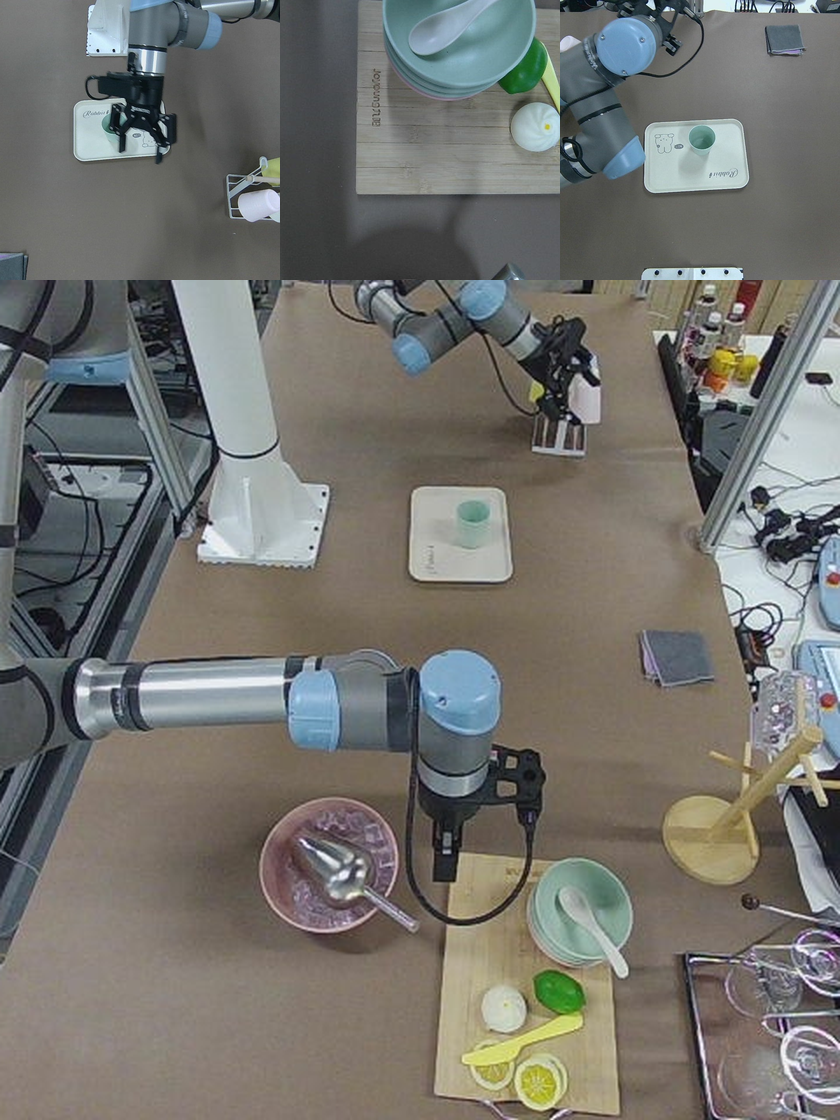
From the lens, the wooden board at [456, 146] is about 34.5 cm away.
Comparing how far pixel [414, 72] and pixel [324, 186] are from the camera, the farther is pixel [324, 186].
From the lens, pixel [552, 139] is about 32.6 cm away.
